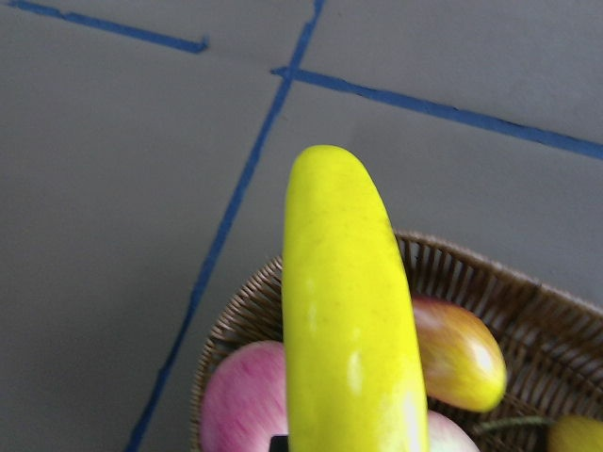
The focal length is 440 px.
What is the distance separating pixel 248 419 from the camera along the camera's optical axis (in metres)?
0.22

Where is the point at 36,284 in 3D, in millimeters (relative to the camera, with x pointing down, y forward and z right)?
(54, 389, -238)

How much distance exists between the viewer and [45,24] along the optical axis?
44.9 cm

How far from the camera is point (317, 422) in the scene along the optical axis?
0.343ft

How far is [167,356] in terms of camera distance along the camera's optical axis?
1.113 ft

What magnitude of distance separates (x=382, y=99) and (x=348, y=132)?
36 mm

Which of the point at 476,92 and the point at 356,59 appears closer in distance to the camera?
the point at 476,92

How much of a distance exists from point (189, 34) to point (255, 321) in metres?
0.27

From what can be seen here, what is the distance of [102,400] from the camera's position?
348mm

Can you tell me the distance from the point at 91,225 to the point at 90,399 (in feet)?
0.48

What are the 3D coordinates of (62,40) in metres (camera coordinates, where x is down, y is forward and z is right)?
(-0.185, 0.437, -0.242)

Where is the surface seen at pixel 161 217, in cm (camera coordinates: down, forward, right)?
(-0.6, 36.5, -11.8)

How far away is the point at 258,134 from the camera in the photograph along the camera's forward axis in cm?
35.4

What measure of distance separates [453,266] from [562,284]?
0.08 metres

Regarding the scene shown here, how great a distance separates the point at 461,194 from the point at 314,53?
0.16 meters

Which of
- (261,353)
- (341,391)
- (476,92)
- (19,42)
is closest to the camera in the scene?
(341,391)

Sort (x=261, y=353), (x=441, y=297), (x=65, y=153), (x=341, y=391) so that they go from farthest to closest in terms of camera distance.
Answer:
(x=65, y=153), (x=441, y=297), (x=261, y=353), (x=341, y=391)

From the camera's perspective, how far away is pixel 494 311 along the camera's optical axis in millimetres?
262

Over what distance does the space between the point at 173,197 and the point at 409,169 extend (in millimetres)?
193

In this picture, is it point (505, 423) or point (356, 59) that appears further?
point (356, 59)

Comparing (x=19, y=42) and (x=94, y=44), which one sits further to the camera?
(x=19, y=42)

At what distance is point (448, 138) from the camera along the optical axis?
12.26 inches

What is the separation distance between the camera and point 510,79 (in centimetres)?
30.7
